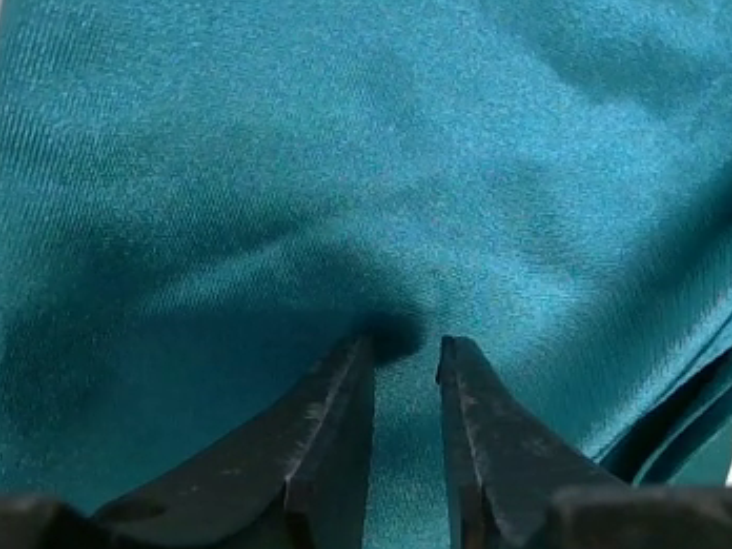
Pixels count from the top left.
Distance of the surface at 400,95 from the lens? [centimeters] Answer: 13.6 centimeters
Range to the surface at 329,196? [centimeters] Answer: 13.6 centimeters
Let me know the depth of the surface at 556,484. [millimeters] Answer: 79 millimeters
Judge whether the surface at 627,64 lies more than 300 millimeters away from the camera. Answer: no
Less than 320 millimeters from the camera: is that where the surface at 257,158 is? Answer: yes
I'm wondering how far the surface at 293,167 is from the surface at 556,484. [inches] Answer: 2.8 inches
